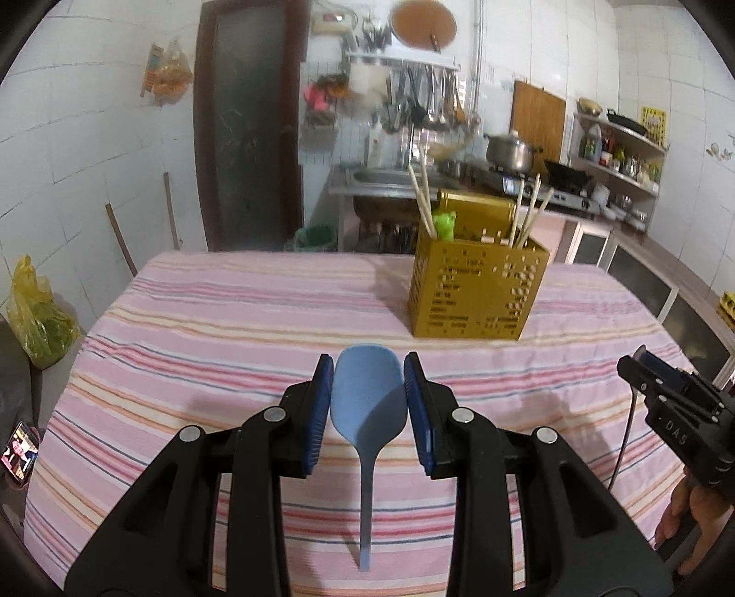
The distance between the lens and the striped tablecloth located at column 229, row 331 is 12.6 in.
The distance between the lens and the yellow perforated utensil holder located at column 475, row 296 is 12.3 in.
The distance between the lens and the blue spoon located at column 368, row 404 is 4.0 in.
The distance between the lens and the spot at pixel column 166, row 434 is 7.6 in.
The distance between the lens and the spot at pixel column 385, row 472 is 7.9 in.
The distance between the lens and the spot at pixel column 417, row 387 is 3.6 in.
